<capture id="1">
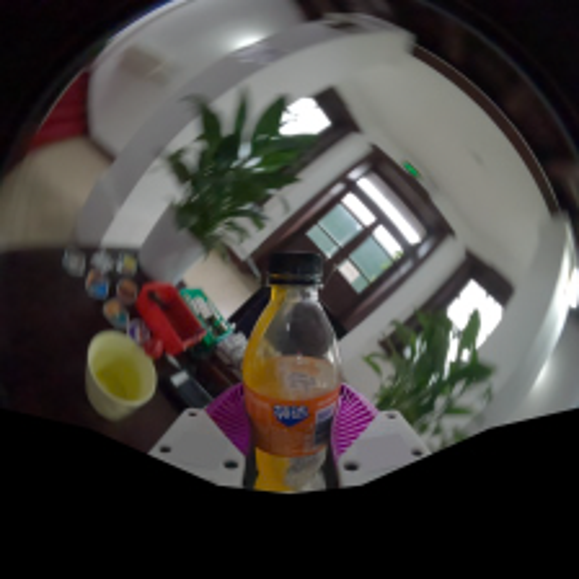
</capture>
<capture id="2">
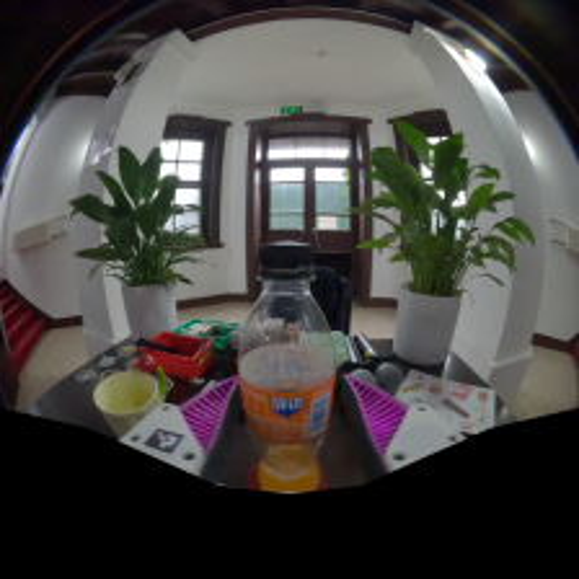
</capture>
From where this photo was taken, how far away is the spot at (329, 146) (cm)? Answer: About 313.1 centimeters
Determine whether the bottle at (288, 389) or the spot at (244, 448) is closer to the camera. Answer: The bottle at (288, 389)
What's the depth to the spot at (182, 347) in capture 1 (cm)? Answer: About 37.1 centimeters
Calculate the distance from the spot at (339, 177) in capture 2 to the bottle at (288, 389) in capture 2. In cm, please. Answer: About 370.1 centimeters
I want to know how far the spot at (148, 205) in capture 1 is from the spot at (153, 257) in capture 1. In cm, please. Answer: About 93.3 centimeters
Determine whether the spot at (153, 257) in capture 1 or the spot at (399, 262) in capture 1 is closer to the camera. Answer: The spot at (153, 257) in capture 1
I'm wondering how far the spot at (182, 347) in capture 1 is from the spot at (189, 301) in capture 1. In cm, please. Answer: About 14.3 centimeters
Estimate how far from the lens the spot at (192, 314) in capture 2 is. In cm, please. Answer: About 296.4 centimeters
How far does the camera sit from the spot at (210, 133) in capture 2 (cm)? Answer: About 296.5 centimeters
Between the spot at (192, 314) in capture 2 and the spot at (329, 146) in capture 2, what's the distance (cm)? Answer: About 336.9 centimeters
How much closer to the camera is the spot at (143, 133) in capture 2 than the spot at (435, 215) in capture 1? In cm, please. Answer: 180.2 centimeters
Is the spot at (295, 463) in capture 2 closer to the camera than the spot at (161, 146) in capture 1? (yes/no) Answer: Yes
